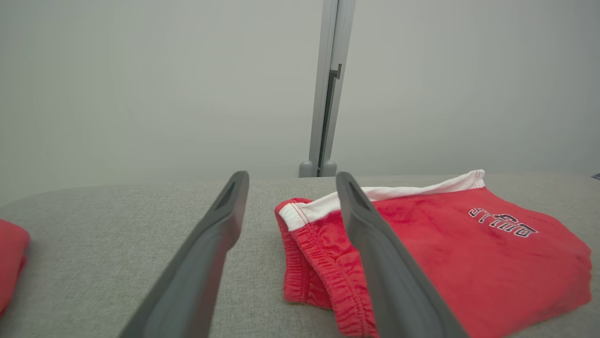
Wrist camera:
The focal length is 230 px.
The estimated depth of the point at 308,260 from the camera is seventeen centimetres.
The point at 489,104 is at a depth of sixty-three centimetres.
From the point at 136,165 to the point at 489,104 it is ninety-nine centimetres.
